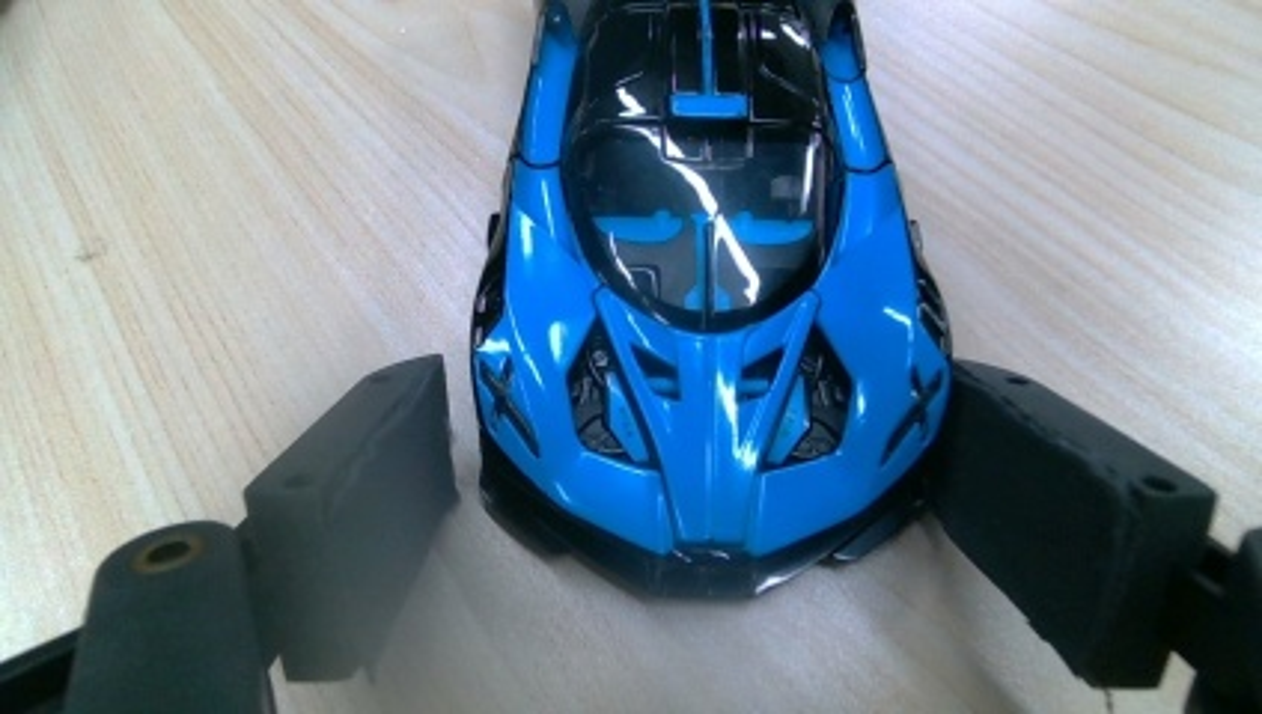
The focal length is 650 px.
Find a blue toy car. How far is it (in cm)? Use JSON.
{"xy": [712, 334], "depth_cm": 7.7}
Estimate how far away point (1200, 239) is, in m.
0.127
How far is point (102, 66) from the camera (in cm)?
15.7
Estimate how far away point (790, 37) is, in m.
0.091
